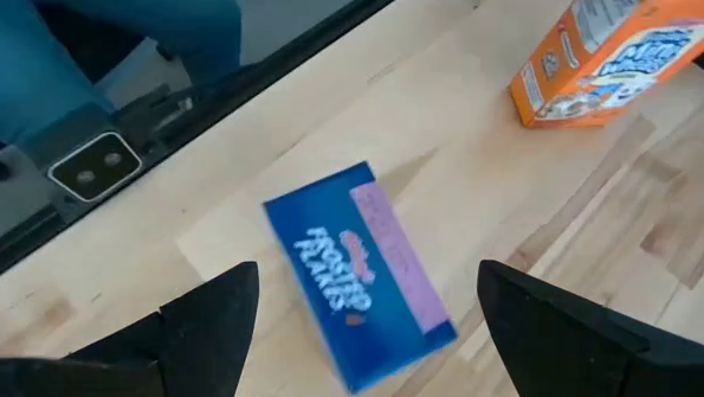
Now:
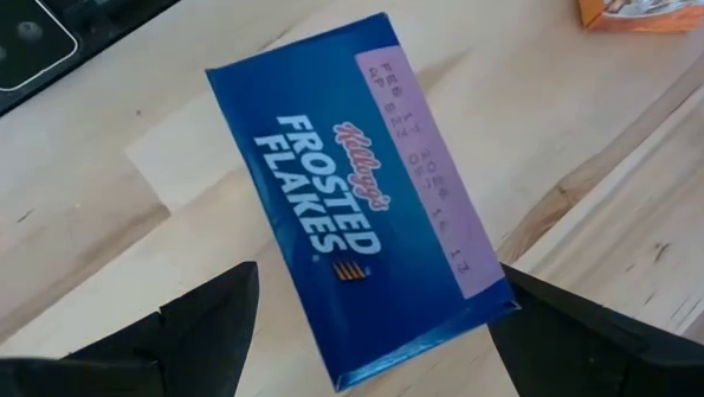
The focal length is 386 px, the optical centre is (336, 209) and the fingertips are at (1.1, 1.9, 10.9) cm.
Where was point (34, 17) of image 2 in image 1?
[117, 149]
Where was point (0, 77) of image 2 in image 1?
[86, 192]
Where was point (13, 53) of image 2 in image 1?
[99, 175]
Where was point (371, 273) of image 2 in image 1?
[365, 321]
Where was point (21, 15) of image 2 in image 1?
[109, 149]
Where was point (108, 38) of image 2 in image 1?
[162, 155]
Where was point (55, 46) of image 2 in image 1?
[126, 167]
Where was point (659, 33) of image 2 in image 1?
[583, 127]
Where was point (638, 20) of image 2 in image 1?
[563, 120]
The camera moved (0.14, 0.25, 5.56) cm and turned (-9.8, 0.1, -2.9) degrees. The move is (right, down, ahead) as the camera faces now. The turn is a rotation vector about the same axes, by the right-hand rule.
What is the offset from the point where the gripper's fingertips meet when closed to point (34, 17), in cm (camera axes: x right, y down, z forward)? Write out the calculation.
In image 1: (117, 149)
Lens distortion: small
Without the rotation = (117, 149) rotated by (9.8, -0.1, 2.9) degrees = (111, 67)
Shift in x = 111 - 34 = 77 px
Pixels from centre = 111 - 336 = -225 px
Depth = (focal length · move right - pixels from centre · move ahead) / shift = (386 · 0.14 - (-225) · 5.56) / 77 = (54.04 - (-1251)) / 77 = 1305.04 / 77 = 16.9 cm
Right of the camera ≈ -13.4 cm
Down from the camera ≈ -8.5 cm
From the fingertips = (right, down, depth) - fingertips = (-13.4, -8.5, 16.9) - (1.1, 1.9, 10.9) = (-14.5, -10.4, 6.0) cm
Is that point where the fingertips would close? no
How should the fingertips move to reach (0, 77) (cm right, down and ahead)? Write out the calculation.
In image 1: (86, 192)
Lens distortion: small
Without the rotation = (86, 192) rotated by (9.8, -0.1, 2.9) degrees = (82, 111)
Shift in x = 82 - 0 = 82 px
Pixels from centre = 82 - 336 = -254 px
Depth = (focal length · move right - pixels from centre · move ahead) / shift = (386 · 0.14 - (-254) · 5.56) / 82 = (54.04 - (-1412.24)) / 82 = 1466.28 / 82 = 17.9 cm
Right of the camera ≈ -15.9 cm
Down from the camera ≈ -6.2 cm
From the fingertips = (right, down, depth) - fingertips = (-15.9, -6.2, 17.9) - (1.1, 1.9, 10.9) = (-17.0, -8.1, 7.0) cm
Is that point where the fingertips would close? no
